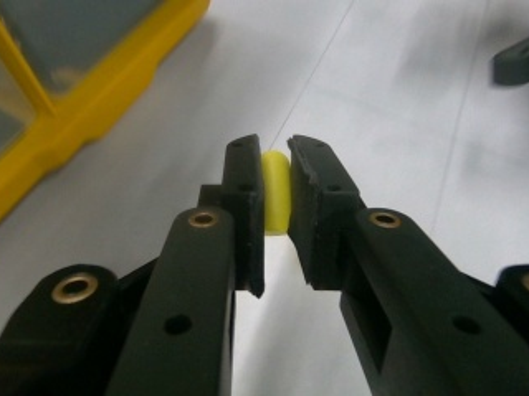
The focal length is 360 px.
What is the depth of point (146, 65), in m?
0.201
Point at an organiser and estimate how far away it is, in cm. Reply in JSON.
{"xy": [63, 124], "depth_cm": 16.9}
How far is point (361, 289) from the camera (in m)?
0.077
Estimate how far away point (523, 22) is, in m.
0.265
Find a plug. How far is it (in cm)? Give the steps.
Pixel: (275, 193)
Opposite edges: (276, 150), (276, 235)
Size in pixels = 235 - 150 = 85 px
Real size ≈ 2.7 cm
Depth = focal length * real size / size in pixels = 360 * 2.7 / 85 = 11.4 cm
